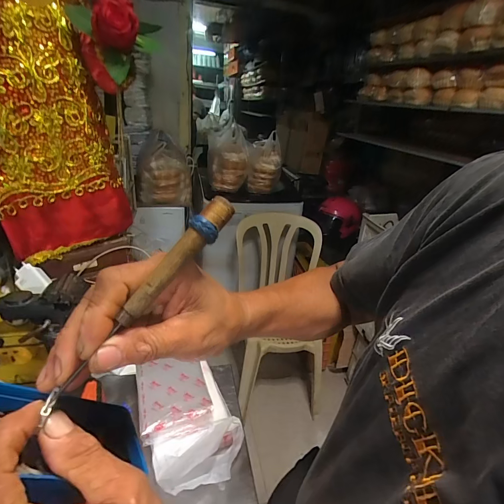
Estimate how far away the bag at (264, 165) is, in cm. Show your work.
Opposite edges: (273, 130), (266, 193)
True size ≈ 32.0 cm
Size in pixels = sqrt((273 - 266)^2 + (193 - 130)^2) = 63 px
Focal length ≈ 310 px
Distance = focal length * true size / size in pixels = 310 * 32.0 / 63 = 157.5 cm
